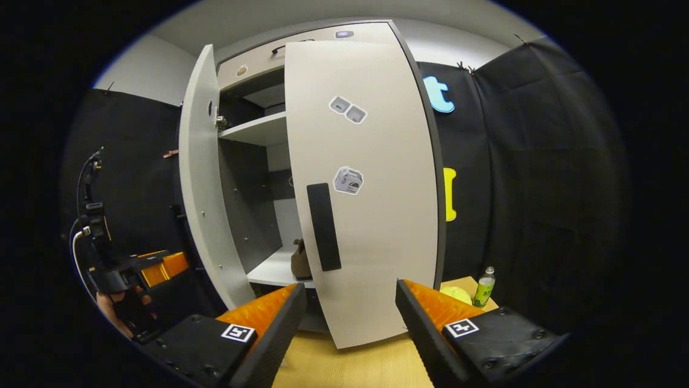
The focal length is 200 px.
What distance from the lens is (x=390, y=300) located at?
1.190 feet

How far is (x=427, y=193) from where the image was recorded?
34.3 cm

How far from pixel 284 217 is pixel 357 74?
601mm

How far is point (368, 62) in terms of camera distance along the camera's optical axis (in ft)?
1.019

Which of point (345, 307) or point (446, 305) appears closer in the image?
point (446, 305)

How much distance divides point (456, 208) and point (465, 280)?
0.454 meters

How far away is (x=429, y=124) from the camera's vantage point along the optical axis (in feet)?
1.086

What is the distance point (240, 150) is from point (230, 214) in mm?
217

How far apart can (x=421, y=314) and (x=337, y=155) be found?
290 mm

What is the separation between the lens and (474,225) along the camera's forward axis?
951mm

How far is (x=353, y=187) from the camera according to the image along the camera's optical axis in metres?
0.331

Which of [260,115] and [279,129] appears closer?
[279,129]

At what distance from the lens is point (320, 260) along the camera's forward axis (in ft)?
1.111

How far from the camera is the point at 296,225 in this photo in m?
0.713

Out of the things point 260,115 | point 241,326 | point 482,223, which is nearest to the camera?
point 241,326

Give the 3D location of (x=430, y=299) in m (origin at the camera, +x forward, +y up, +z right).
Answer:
(0.098, -0.076, 0.055)

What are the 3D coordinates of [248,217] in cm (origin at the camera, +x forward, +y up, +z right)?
(52.9, -7.8, -28.9)
